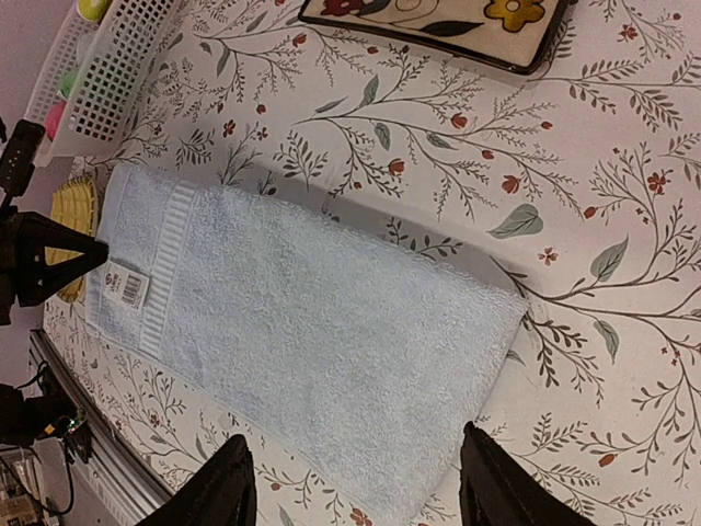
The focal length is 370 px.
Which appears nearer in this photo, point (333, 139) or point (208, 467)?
point (208, 467)

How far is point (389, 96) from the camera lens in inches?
10.00

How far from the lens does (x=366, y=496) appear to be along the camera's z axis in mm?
221

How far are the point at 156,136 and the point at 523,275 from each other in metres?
0.403

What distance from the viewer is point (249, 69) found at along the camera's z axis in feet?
1.052

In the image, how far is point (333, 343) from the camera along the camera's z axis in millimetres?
239

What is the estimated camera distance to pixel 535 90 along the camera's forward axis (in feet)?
0.684

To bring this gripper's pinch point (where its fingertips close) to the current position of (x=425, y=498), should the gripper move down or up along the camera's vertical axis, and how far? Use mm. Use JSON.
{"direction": "down", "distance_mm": 101}

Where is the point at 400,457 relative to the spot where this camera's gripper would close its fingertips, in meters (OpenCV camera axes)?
(0.029, 0.072, 0.120)

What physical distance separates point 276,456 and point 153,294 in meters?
0.166

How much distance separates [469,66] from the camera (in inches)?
9.03

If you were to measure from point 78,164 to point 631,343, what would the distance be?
717 millimetres

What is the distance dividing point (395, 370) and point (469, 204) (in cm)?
11.2

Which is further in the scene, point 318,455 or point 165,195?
point 165,195

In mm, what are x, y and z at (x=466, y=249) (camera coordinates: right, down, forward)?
(70, -7, 223)

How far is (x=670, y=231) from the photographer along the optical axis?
0.166m

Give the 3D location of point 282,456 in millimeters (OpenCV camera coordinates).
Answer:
(-56, 156, 267)

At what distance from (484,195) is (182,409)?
0.327 m

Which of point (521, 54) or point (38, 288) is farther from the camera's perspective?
point (38, 288)

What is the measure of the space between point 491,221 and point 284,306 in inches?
5.81

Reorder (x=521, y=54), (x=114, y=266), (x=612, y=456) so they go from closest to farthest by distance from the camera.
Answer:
1. (x=612, y=456)
2. (x=521, y=54)
3. (x=114, y=266)

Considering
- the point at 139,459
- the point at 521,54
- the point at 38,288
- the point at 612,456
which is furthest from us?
the point at 139,459

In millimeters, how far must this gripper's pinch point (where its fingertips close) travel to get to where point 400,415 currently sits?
133

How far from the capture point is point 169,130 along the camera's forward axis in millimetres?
367

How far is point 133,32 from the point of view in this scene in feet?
1.142

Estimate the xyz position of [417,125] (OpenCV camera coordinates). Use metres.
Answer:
(0.045, -0.093, 0.243)

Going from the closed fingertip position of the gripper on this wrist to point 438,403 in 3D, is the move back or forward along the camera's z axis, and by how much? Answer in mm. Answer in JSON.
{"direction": "forward", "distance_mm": 113}
